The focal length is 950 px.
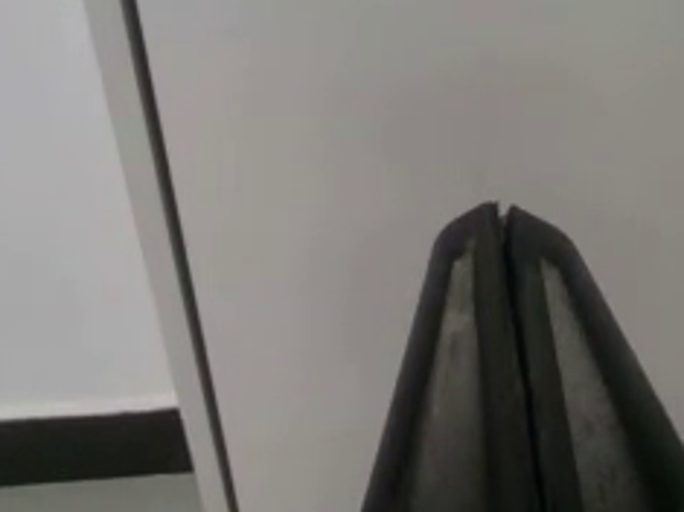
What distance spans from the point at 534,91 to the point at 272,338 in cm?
9.6

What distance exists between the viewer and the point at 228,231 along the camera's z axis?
0.241 m

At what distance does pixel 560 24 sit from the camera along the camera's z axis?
21.5 centimetres

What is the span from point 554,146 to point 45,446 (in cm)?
52.6

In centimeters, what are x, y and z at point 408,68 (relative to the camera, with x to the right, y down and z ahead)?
(1.6, -4.3, 21.8)

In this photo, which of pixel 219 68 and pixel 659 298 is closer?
pixel 219 68

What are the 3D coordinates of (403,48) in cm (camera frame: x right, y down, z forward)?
(1.4, -4.6, 21.4)

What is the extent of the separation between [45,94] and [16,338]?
0.594 feet

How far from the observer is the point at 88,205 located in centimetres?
55.5

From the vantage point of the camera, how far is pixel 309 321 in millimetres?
259

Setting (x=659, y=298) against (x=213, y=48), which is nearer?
(x=213, y=48)

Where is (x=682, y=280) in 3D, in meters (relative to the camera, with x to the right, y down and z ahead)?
(0.100, 0.007, 0.272)

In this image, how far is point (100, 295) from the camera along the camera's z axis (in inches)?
23.56

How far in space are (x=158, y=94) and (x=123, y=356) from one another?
440 mm

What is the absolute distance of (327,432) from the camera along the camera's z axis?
0.931 ft

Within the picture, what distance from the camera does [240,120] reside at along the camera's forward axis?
0.222m

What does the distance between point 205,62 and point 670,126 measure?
0.115m

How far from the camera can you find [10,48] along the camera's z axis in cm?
49.2

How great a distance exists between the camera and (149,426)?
661 millimetres

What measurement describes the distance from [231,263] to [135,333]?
0.389 m
